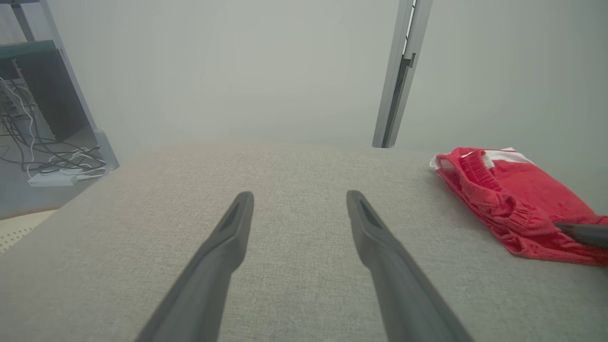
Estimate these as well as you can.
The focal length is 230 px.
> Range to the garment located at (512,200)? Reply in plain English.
The camera sees the garment located at (512,200) at a depth of 21.5 centimeters.
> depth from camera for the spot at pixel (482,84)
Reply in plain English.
Seen from the camera, the spot at pixel (482,84) lies at a depth of 59.3 centimeters.
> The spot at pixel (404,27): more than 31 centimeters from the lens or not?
Yes
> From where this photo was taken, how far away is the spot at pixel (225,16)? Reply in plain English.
The spot at pixel (225,16) is at a depth of 56.4 centimeters.
